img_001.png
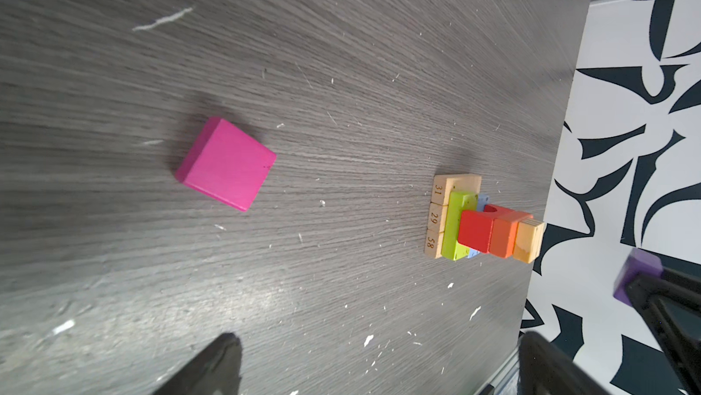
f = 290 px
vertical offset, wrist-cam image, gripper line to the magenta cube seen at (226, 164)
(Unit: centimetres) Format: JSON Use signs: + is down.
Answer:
{"down_cm": -3.8}
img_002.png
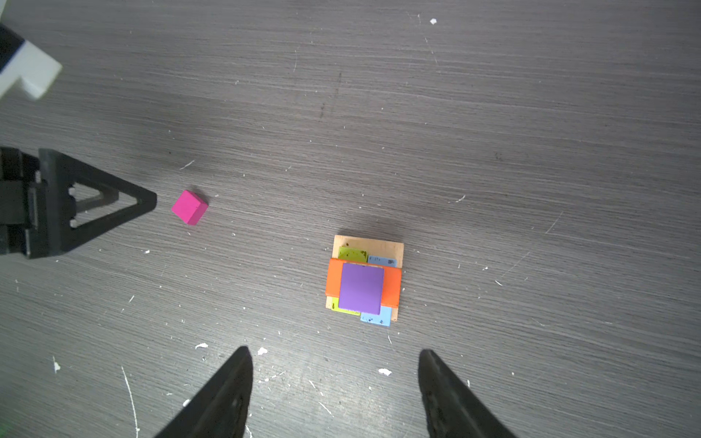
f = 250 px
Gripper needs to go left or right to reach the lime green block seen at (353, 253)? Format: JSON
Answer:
{"estimate": "right"}
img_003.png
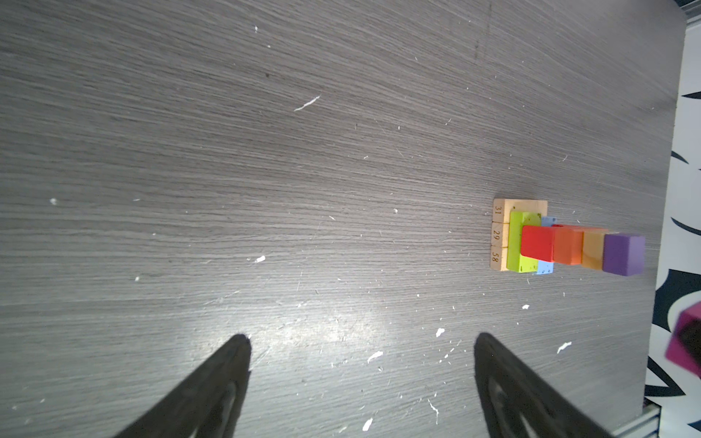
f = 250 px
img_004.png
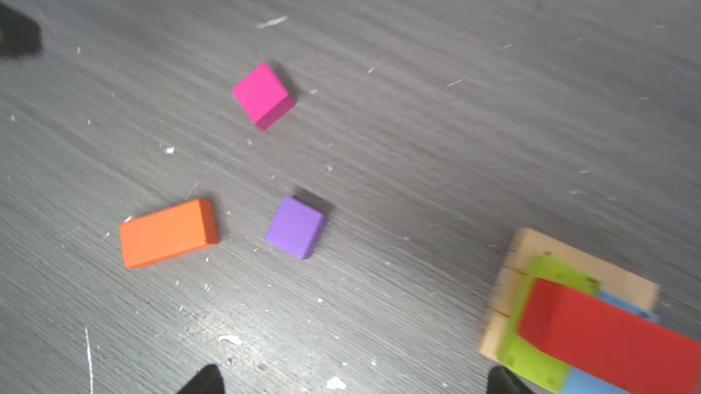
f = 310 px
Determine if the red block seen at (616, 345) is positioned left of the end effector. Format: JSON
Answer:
{"estimate": false}
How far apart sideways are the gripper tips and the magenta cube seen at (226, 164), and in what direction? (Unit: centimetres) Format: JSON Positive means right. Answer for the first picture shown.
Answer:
{"right_cm": -6.3}
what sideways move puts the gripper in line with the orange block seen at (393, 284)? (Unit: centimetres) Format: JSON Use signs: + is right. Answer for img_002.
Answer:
{"right_cm": 4.6}
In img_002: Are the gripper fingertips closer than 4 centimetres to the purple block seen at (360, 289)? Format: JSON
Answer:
{"estimate": false}
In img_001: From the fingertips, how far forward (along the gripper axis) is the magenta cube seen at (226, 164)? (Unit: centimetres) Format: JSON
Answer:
{"estimate_cm": 5.5}
